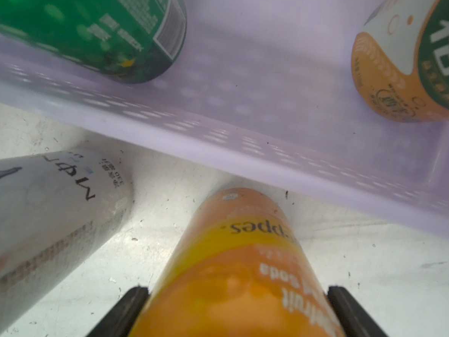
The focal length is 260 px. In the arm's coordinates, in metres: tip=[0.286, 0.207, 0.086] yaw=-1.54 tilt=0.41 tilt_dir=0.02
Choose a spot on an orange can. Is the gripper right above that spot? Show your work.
Orange can: at (238, 282)
Going straight down, the gripper lands at: (239, 232)
Gap right in the image ≈ -0.001 m
Gap up in the image ≈ 0.022 m (measured in the arm's xy plane; from this camera angle, the point appears below the landing spot)
Image right, in the arm's axes = (cos(yaw), sin(yaw)) = (cos(-1.54), sin(-1.54)) = (0.031, -1.000)
Image up, in the arm's axes = (-sin(yaw), cos(yaw)) = (1.000, 0.031)
Move = gap right × image right + gap up × image up = -0.001 × (0.031, -1.000) + 0.022 × (1.000, 0.031) = (0.022, 0.002) m
New position = tip + move = (0.286, 0.207) + (0.022, 0.002) = (0.308, 0.209) m
Length of the move = √(0.022² + 0.002²) = 0.022 m
Lined up (within 0.02 m)? 0.022 ≥ 0.02, so no
